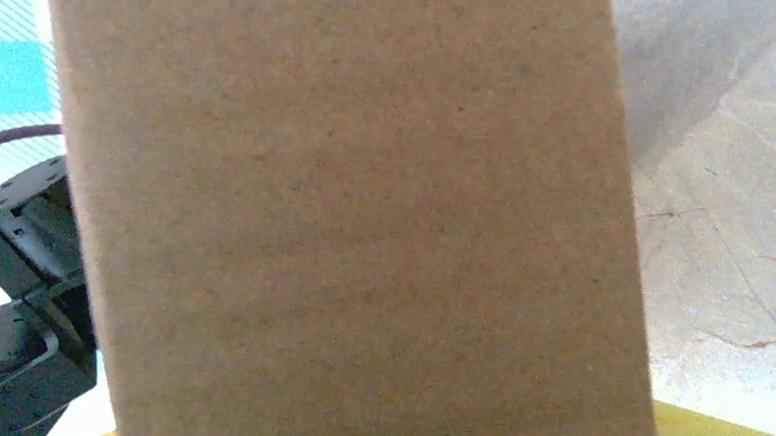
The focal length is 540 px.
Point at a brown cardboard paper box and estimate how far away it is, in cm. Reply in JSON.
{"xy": [350, 170], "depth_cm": 5.5}
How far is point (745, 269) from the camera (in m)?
0.183
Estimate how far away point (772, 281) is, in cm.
17.5
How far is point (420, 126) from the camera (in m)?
0.055
